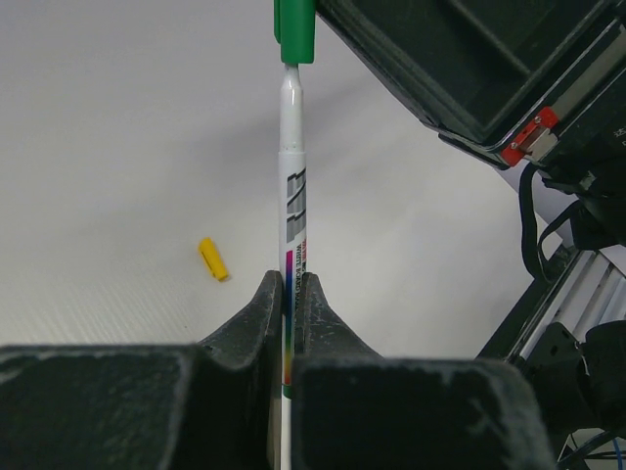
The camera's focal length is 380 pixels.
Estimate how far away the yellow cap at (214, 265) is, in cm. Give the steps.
Actual size: about 4.2 cm
Edge pixels: (202, 239), (222, 280)
Size in pixels = sqrt((222 - 202)^2 + (280 - 239)^2) = 46 px
Depth = focal length * actual size / size in pixels = 380 * 4.2 / 46 = 34.7 cm
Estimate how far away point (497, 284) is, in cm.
47.4
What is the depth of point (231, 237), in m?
0.37
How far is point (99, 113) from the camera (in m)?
0.39
